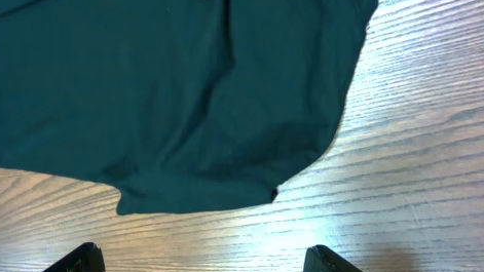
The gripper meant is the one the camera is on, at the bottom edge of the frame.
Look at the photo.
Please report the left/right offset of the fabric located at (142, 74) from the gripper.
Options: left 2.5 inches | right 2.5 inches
left 2.5 inches
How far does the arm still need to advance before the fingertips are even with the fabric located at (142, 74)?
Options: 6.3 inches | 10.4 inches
10.4 inches
